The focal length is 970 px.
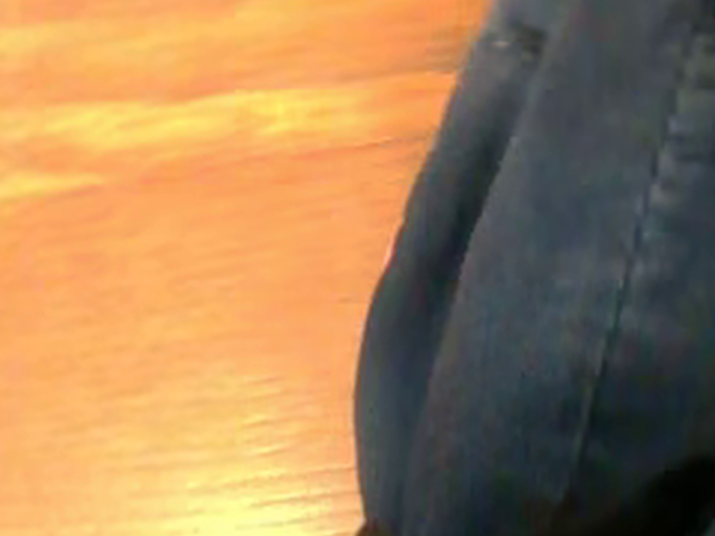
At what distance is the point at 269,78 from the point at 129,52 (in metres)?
0.043

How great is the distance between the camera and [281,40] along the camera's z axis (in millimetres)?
263

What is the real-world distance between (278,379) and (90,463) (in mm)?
55

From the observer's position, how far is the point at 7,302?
0.886 ft

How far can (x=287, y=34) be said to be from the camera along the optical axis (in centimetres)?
26.2

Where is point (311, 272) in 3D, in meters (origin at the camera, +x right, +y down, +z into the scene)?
(-0.011, 0.001, 0.250)

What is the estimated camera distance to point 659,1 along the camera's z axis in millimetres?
223

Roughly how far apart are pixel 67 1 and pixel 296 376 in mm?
129

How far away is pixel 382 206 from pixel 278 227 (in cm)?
2.8

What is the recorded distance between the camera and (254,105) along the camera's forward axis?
0.261 metres

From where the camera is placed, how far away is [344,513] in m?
0.238

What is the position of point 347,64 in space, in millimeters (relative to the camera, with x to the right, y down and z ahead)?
(-2, -54, 257)

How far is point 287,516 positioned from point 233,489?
1.5 centimetres

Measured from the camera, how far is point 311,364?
0.807 ft

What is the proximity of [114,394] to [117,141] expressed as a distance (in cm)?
6.9

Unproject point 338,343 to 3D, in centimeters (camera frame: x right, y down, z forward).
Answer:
(-0.4, 1.9, 24.5)

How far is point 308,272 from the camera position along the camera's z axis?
25.0 centimetres

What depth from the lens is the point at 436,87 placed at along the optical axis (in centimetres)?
24.9
